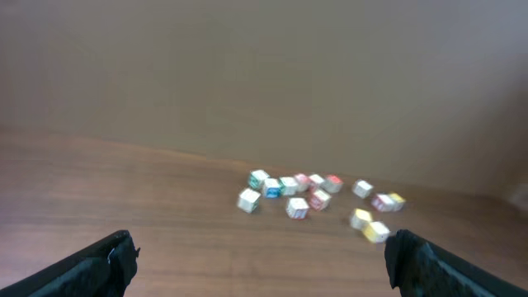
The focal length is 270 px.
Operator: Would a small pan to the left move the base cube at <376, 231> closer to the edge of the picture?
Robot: yes
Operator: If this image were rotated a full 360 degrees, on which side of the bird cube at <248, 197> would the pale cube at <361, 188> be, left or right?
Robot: right
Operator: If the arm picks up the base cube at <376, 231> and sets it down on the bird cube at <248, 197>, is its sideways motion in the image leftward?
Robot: yes
